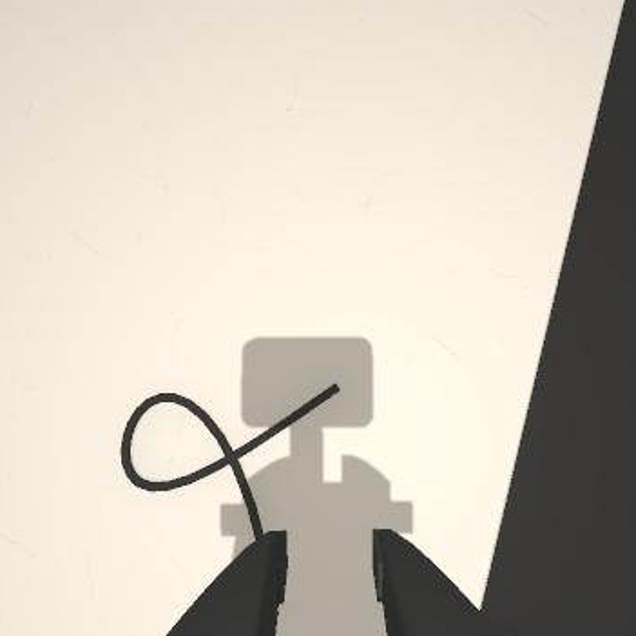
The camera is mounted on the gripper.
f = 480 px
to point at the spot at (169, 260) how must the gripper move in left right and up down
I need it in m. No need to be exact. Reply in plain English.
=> 0.12 m to the left and 0.07 m up, roughly.
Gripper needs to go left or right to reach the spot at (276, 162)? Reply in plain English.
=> Going by the photo, left.
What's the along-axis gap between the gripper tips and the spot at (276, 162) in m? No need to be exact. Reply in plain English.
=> 0.29 m ahead.
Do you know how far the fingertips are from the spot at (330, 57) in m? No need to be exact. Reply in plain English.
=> Approximately 0.40 m.
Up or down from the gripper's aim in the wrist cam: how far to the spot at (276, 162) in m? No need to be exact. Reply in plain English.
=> Approximately 0.15 m up.
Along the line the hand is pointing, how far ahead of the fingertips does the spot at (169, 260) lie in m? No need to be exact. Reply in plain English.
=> 0.27 m.
